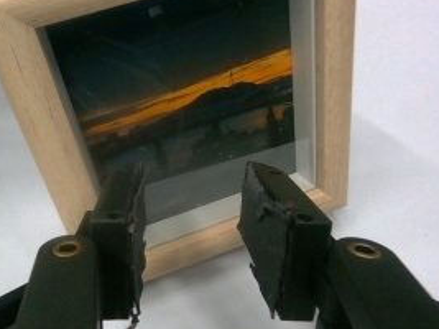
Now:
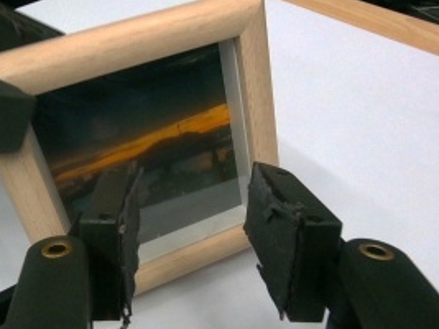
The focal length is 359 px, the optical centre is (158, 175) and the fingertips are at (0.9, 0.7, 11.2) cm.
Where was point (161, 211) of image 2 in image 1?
[204, 177]
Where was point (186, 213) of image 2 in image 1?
[232, 180]
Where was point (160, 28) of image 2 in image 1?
out of view
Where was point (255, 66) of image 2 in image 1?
out of view
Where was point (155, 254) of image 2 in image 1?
[193, 226]
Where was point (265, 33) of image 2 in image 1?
out of view
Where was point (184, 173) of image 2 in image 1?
[234, 133]
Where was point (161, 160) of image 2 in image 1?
[209, 116]
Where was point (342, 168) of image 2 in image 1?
[419, 136]
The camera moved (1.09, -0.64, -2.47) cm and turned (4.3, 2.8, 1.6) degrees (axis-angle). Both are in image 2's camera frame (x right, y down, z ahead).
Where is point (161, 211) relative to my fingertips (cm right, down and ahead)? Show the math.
In image 1: (204, 177)
Lens distortion: small
Corrected for the turn = (204, 177) rotated by (-4.3, -2.8, -1.6) degrees = (187, 203)
Disparity in x = 187 - 161 = 26 px
Pixels from centre = 187 - 158 = 29 px
Depth = (focal length · move right - pixels from centre · move ahead) / disparity = (359 · 1.09 - 29 · (-2.47)) / 26 = (391.31 - (-71.63)) / 26 = 462.94 / 26 = 17.8 cm
Right of the camera = (x - centre x) · depth / focal length = (161 - 158) · 17.8 / 359 = 0.1 cm
Down from the camera = (y - centre y) · depth / focal length = (211 - 175) · 17.8 / 359 = 1.8 cm
Offset = (right, down, depth) - fingertips = (0.1, 1.8, 17.8) - (0.9, 0.7, 11.2) = (-0.8, 1.1, 6.6) cm
Would the fingertips close on that exact spot? no
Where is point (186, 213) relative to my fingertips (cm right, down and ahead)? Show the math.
In image 1: (232, 180)
Lens distortion: small
Corrected for the turn = (232, 180) rotated by (-4.3, -2.8, -1.6) degrees = (215, 205)
Disparity in x = 215 - 186 = 29 px
Pixels from centre = 215 - 158 = 57 px
Depth = (focal length · move right - pixels from centre · move ahead) / disparity = (359 · 1.09 - 57 · (-2.47)) / 29 = (391.31 - (-140.79)) / 29 = 532.1 / 29 = 18.3 cm
Right of the camera = (x - centre x) · depth / focal length = (186 - 158) · 18.3 / 359 = 1.4 cm
Down from the camera = (y - centre y) · depth / focal length = (213 - 175) · 18.3 / 359 = 1.9 cm
Offset = (right, down, depth) - fingertips = (1.4, 1.9, 18.3) - (0.9, 0.7, 11.2) = (0.5, 1.2, 7.1) cm
Would the fingertips close on that exact spot? no
